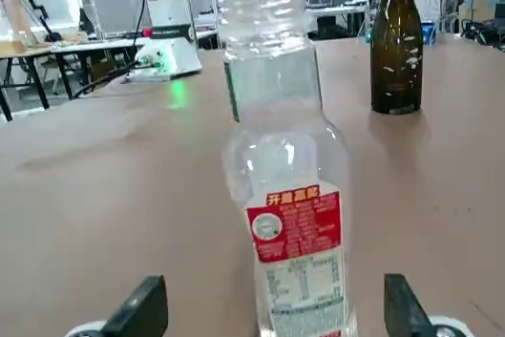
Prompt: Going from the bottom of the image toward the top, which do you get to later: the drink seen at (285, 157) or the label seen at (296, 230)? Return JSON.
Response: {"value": "the drink"}

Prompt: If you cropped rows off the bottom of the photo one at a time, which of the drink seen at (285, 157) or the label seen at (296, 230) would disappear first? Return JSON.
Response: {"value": "the label"}

